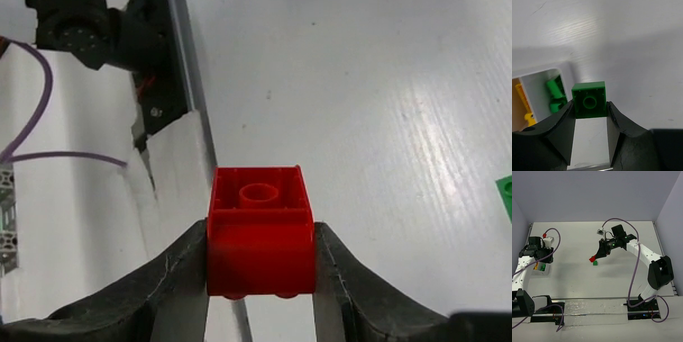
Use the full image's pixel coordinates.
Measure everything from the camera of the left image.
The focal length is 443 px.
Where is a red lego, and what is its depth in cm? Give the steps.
Pixel: (260, 231)
Endpoints: (207, 234), (313, 231)
Span in pixels = √((313 - 207)² + (234 - 231)²) = 106 px
Actual span ≈ 3.2 cm
Distance = focal length · actual span / span in pixels = 443 · 3.2 / 106 = 13.4 cm
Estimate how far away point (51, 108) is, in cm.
73.9
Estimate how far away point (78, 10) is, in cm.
41.2
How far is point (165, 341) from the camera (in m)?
0.086
